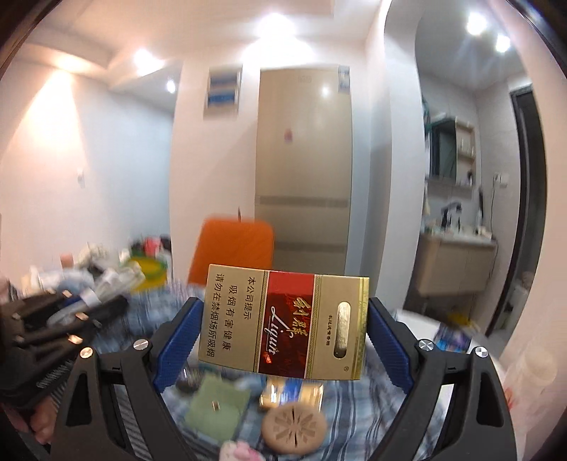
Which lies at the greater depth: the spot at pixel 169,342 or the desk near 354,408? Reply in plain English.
The desk near 354,408 sits farther back.
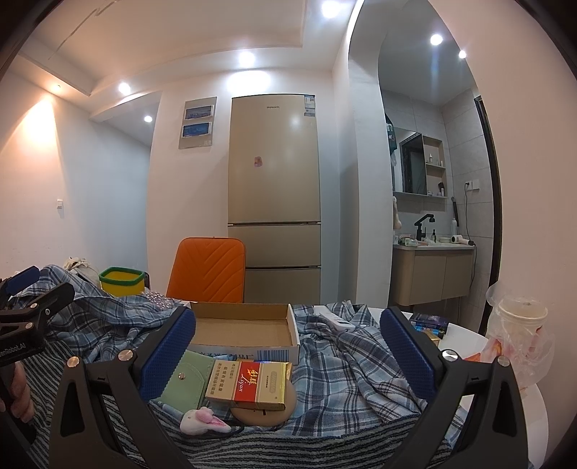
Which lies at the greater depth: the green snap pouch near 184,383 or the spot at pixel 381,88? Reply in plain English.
The spot at pixel 381,88 sits farther back.
